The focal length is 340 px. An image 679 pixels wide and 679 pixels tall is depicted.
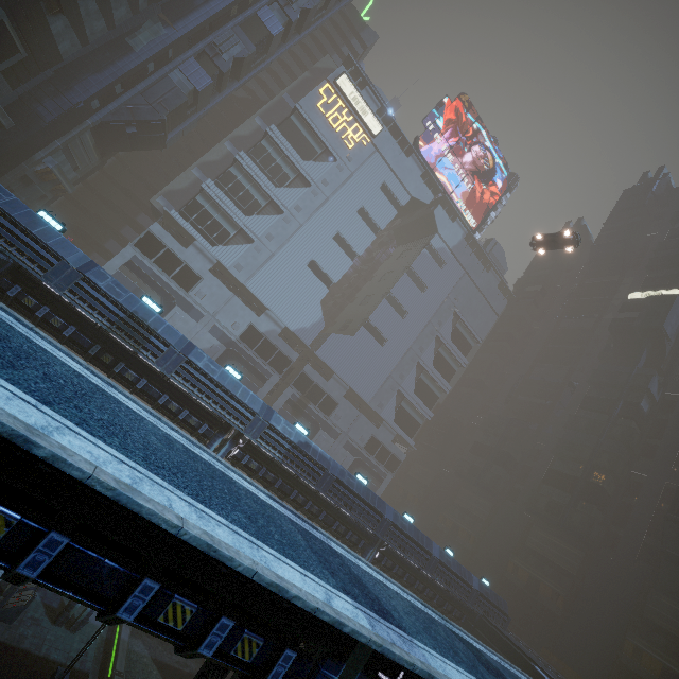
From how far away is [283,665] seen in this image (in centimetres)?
548

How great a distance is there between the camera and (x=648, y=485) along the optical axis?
3888 cm

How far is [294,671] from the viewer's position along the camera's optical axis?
5695mm

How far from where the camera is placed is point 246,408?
19656 millimetres

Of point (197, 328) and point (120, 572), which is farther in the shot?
point (197, 328)

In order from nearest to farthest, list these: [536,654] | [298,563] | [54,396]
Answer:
[54,396] → [298,563] → [536,654]

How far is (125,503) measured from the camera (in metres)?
3.98

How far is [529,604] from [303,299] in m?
45.1

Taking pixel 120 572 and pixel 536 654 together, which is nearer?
pixel 120 572

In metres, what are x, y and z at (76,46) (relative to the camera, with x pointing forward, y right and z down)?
(29.19, -22.57, -25.22)

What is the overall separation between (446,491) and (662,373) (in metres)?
34.6

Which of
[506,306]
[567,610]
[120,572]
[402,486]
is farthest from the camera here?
[506,306]

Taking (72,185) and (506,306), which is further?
(506,306)

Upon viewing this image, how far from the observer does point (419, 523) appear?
55.4 metres

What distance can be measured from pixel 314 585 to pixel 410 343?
5216 cm

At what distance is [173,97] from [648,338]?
6619cm

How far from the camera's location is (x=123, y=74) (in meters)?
31.6

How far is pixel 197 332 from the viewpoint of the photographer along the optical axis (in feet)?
137

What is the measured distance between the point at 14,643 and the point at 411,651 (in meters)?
18.4

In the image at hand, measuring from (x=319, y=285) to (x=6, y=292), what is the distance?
36527mm

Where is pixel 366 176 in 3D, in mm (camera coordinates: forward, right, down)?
(52250, 4164, -25064)

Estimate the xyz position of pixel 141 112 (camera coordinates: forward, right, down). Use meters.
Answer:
(34.72, -20.23, -23.16)

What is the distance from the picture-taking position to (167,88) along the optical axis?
117ft
